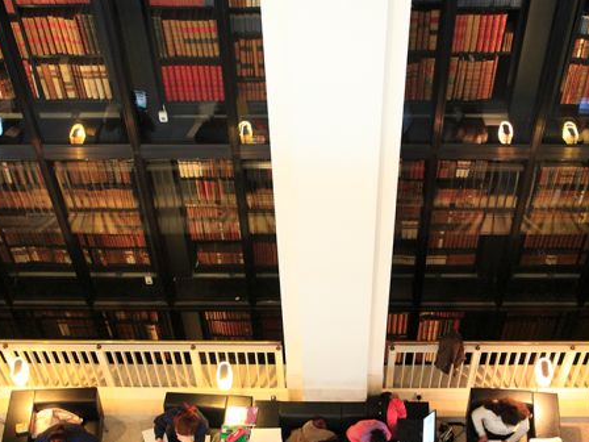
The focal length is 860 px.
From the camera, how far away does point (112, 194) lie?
19.8 ft

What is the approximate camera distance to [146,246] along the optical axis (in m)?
6.42

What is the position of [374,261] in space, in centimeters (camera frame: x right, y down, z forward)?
(44, 22, 471)

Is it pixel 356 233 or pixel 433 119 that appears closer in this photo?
pixel 356 233

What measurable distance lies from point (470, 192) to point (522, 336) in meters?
1.62

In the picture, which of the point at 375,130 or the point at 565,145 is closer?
the point at 375,130

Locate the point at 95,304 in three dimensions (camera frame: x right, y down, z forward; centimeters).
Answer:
(-154, 65, 673)

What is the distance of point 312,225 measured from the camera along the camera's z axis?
4485 mm

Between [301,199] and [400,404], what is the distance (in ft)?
5.68

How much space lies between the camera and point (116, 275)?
6.64 meters

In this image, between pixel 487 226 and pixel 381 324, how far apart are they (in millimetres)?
1501

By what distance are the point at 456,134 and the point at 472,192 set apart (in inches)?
22.5

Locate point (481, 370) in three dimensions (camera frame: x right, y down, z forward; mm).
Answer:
(1249, 995, 5656)

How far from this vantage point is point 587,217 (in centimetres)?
602

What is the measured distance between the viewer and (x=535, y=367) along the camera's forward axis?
5509 millimetres

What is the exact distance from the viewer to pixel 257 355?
18.9 ft

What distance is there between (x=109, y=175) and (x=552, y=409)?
3304 millimetres

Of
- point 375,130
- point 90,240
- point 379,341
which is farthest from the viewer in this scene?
point 90,240

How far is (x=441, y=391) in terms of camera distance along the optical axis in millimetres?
5727

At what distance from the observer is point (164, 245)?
6372mm

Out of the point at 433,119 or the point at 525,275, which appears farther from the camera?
the point at 525,275

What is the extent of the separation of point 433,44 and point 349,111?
1.46 meters

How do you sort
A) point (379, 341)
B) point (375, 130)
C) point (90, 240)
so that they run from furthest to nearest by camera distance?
1. point (90, 240)
2. point (379, 341)
3. point (375, 130)
